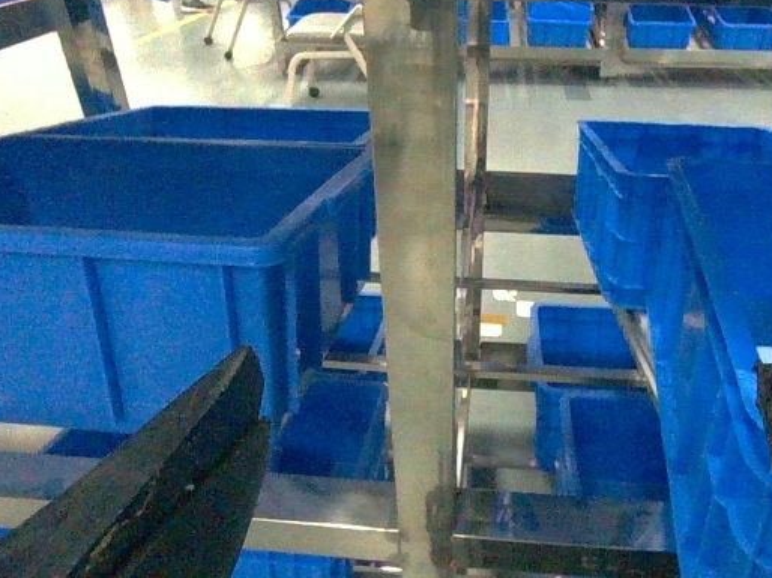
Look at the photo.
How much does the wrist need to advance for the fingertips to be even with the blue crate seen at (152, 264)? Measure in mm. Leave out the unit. 268
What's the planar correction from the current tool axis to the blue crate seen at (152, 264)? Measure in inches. left: 8.6; down: 6.2
